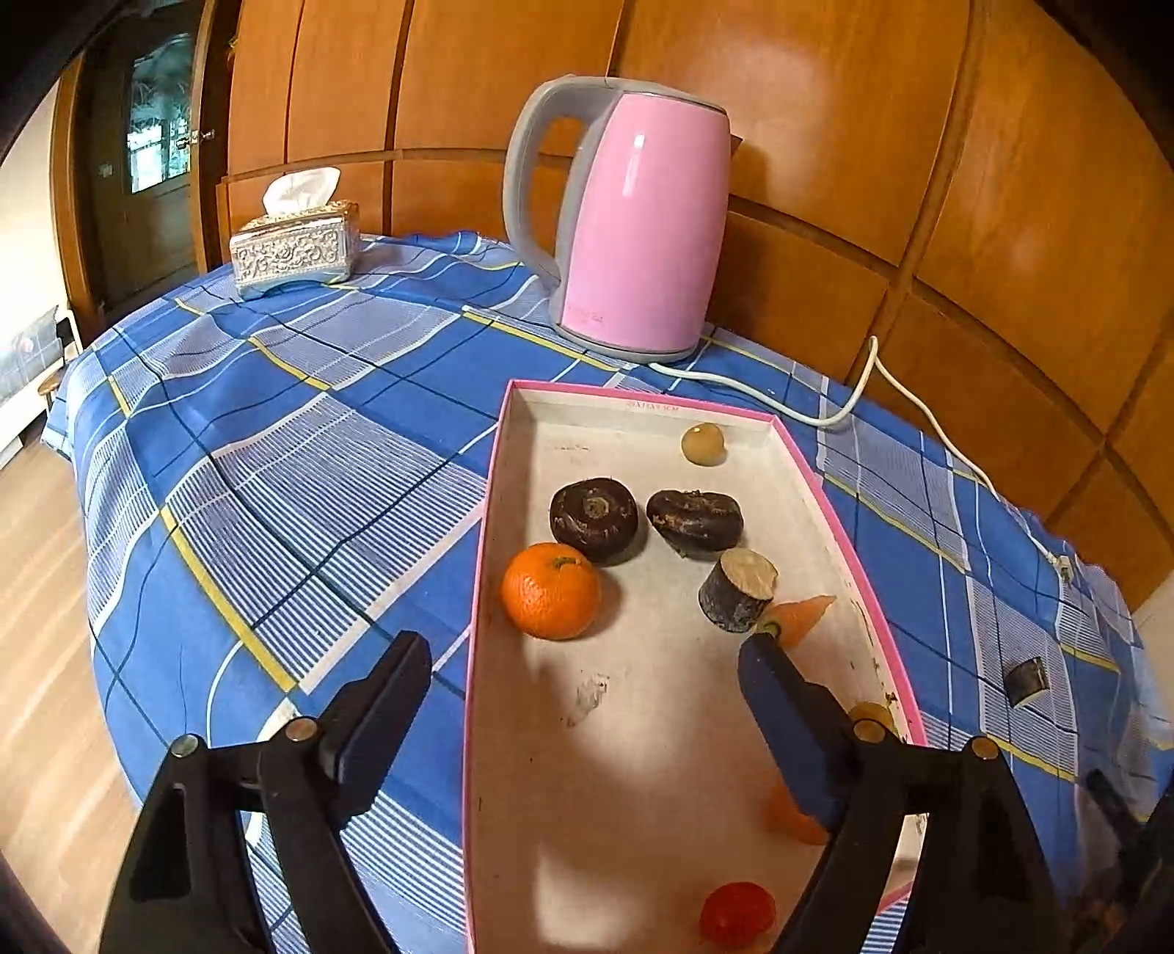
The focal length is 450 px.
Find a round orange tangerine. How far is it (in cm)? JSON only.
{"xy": [551, 589], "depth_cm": 16.7}
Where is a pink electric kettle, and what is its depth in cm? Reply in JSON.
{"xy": [639, 221], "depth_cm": 29.1}
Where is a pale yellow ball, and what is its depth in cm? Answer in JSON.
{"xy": [703, 442], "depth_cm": 27.8}
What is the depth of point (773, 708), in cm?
8.4
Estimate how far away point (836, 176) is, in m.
0.326
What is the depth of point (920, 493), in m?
0.341
